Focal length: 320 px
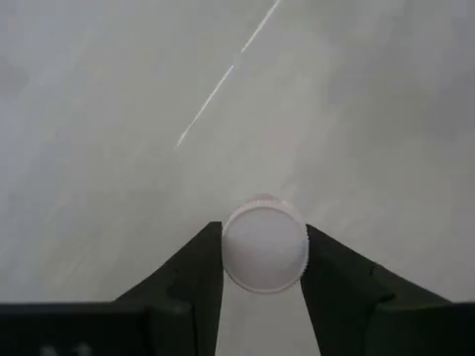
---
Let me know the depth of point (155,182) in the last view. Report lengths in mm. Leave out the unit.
185
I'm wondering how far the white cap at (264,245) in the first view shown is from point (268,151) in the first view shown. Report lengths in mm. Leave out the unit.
114
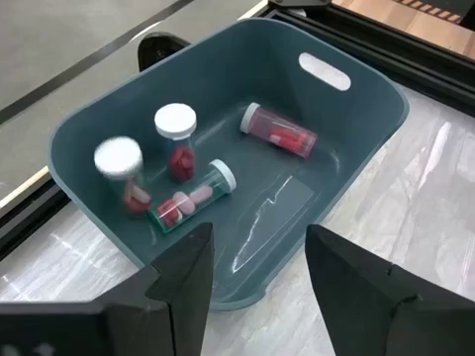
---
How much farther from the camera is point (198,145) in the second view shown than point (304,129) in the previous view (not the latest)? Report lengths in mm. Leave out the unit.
65
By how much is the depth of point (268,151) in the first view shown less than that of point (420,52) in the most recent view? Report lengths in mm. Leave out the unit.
171
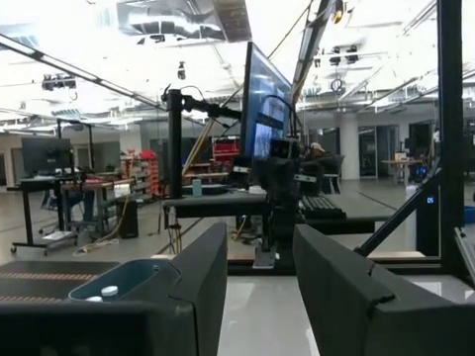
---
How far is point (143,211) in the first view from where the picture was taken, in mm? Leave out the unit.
181
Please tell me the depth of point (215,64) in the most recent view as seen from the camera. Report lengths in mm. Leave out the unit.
4318
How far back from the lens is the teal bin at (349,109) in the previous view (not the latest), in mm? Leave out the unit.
251
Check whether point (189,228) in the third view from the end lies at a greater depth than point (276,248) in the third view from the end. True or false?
True.
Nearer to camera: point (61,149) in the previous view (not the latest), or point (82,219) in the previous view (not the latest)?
point (61,149) in the previous view (not the latest)
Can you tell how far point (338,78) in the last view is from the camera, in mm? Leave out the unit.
4278
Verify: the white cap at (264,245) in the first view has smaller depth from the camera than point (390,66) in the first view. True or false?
True.
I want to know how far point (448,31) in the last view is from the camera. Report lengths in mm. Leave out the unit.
623
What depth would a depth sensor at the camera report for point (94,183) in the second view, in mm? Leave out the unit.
211
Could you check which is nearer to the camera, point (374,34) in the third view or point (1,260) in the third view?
point (1,260) in the third view
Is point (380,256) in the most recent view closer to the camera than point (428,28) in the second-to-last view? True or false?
False.
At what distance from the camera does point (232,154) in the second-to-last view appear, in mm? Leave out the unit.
268
